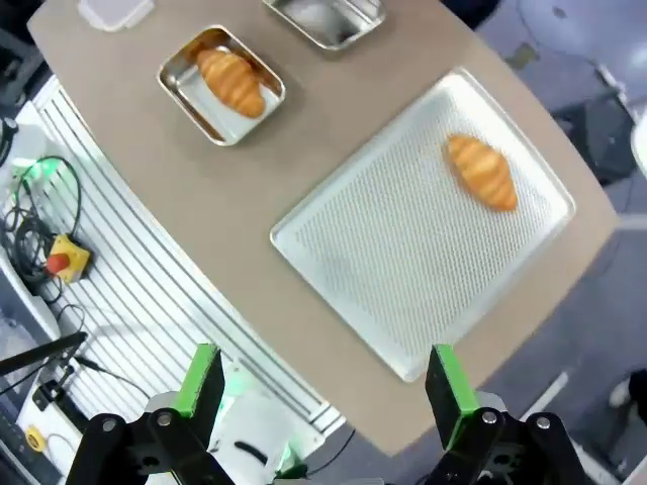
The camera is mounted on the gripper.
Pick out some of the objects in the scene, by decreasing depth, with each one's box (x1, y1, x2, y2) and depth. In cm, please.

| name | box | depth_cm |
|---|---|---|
| perforated metal tray | [270, 69, 575, 382] | 52.3 |
| rectangular metal container | [264, 0, 386, 52] | 51.9 |
| rectangular metal container | [158, 25, 285, 146] | 50.7 |
| croissant | [196, 50, 265, 118] | 47.3 |
| croissant | [447, 134, 518, 211] | 47.3 |

